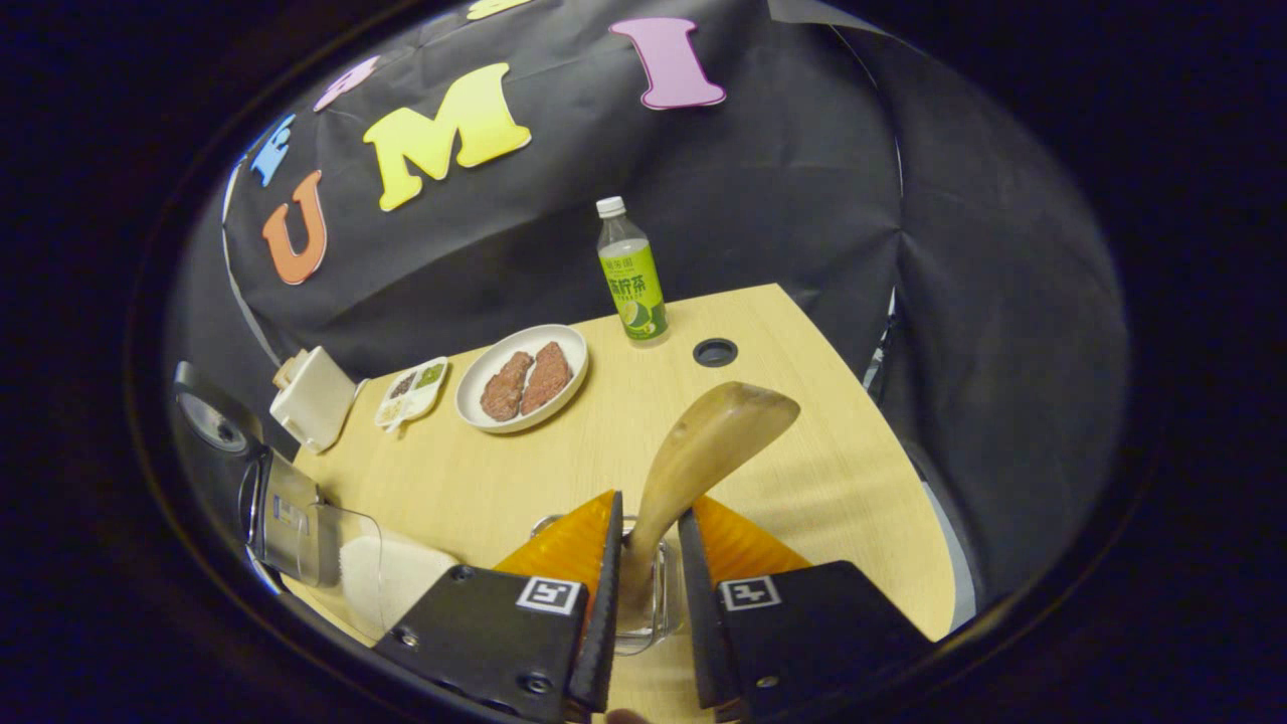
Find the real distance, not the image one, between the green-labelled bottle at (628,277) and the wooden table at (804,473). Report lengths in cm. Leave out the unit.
29.4
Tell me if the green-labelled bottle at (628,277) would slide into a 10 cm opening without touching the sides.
yes
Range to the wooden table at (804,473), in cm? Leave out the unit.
23.7
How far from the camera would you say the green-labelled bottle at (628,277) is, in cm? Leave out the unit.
35.8
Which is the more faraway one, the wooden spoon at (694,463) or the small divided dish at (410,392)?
small divided dish
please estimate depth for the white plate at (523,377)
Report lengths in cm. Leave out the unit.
43.4
